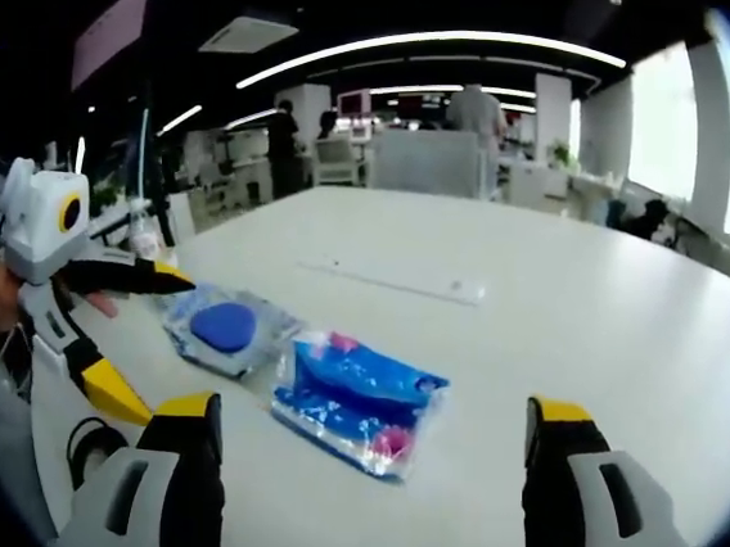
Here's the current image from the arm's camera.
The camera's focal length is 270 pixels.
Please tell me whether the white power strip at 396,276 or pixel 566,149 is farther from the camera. Pixel 566,149 is further.
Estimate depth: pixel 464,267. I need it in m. I'd estimate 0.422 m.
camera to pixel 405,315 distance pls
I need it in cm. Roughly 32.7 cm from the viewpoint.
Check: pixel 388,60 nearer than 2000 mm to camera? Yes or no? No.
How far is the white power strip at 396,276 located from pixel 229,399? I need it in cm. About 28.5 cm apart.
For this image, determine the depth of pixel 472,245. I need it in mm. It's 497 mm away.
